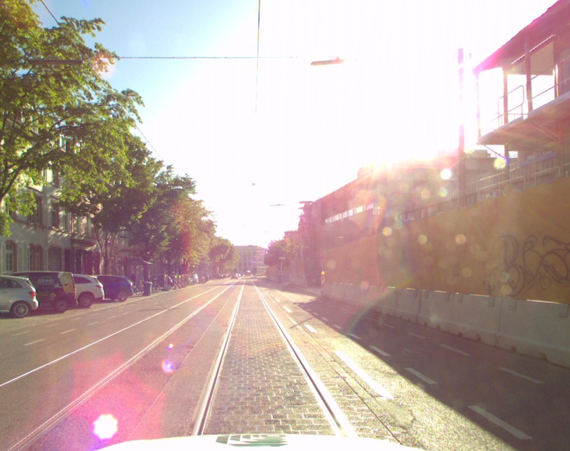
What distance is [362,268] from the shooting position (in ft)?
64.2

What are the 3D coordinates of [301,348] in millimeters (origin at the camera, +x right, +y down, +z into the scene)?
(290, 2431, 8390)

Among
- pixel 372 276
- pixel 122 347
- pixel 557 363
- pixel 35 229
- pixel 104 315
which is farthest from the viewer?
pixel 35 229

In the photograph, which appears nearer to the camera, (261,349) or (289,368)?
(289,368)

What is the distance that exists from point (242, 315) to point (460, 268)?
7.83 meters

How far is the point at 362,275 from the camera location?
19457 millimetres

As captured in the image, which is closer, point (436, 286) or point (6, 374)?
point (6, 374)

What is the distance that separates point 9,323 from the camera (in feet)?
44.1

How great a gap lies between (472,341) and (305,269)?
123ft

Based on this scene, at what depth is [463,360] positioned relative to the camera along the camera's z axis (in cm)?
756

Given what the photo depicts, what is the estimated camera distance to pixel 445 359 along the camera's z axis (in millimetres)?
7518

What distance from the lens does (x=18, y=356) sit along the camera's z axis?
25.0 feet

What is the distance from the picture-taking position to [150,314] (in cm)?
1579

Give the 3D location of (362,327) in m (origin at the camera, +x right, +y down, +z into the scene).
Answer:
(2.11, 2.83, 11.99)

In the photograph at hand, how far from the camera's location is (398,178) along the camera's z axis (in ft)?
243

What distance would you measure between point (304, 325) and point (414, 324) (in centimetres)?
334

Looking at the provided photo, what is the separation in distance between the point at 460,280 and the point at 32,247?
26451 mm

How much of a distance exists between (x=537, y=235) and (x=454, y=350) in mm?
2491

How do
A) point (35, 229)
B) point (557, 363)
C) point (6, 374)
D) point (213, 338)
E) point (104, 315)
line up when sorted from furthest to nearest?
point (35, 229), point (104, 315), point (213, 338), point (557, 363), point (6, 374)

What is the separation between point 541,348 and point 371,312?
9.29 m

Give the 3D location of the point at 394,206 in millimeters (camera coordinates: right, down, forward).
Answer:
(18047, -2863, 75547)

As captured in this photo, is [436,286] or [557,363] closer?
[557,363]

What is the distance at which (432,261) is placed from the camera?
12288mm
